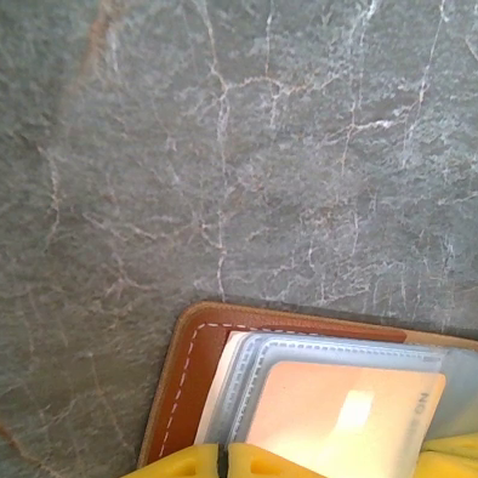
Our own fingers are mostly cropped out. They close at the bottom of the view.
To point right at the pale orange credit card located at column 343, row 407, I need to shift 1 inch right and 0 inches up.
